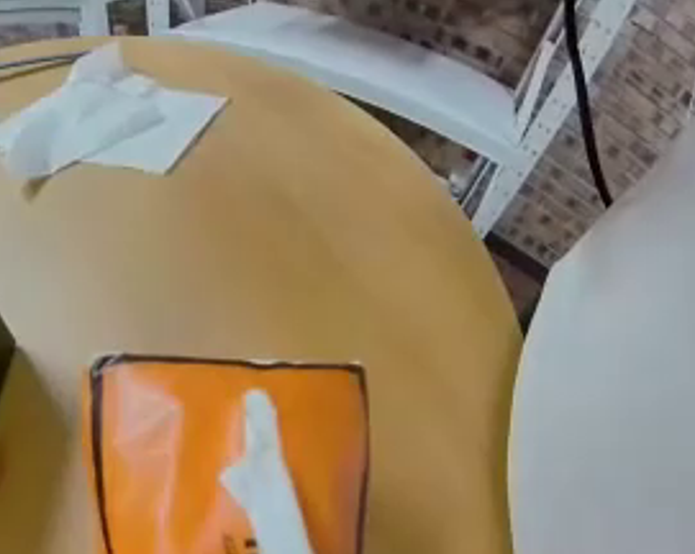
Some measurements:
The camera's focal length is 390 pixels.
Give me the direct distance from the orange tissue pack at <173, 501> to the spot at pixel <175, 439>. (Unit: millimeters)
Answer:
About 12 mm.
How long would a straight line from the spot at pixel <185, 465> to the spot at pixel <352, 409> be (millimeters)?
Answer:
About 39 mm.
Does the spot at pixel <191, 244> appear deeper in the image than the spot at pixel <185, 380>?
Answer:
Yes.
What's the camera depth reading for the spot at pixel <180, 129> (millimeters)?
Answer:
About 332 mm.
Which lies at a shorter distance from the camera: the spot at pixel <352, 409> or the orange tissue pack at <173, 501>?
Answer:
The orange tissue pack at <173, 501>.
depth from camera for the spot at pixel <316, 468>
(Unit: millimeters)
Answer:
About 72 mm.
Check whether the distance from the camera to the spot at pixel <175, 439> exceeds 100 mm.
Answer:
No.
